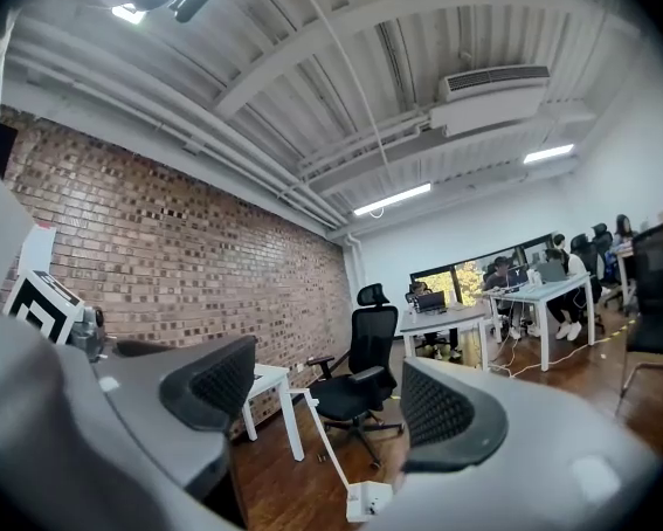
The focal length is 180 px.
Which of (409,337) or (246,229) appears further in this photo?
(246,229)

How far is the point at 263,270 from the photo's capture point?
6.046 feet

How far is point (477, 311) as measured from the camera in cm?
141.8

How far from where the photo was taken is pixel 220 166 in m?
1.515

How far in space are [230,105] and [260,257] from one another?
1.452m

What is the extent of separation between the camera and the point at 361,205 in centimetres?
355.9

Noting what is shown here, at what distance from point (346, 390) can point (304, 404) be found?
1004 mm

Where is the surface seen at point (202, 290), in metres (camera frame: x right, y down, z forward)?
(-0.998, 0.209, 1.188)

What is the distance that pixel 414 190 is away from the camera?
86.51 inches

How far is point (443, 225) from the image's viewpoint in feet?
10.872

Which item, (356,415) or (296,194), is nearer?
(356,415)

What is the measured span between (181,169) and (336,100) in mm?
1577

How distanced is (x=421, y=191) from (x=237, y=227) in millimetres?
2400

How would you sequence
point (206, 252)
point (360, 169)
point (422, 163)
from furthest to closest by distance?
point (422, 163) > point (360, 169) > point (206, 252)

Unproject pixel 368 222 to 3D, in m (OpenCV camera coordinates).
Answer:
(0.722, -0.814, 3.293)

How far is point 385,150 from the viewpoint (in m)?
2.015

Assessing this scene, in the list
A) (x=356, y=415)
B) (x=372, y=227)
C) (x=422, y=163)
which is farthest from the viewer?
(x=372, y=227)

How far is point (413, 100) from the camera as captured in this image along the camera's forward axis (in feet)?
4.394

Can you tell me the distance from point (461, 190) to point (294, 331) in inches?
137.12

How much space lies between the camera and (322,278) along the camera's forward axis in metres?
3.008

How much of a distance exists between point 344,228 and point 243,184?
2.114 m

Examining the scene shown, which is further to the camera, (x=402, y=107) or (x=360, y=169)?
(x=360, y=169)

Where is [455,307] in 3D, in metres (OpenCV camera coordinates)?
(1.503, 0.519, 1.898)
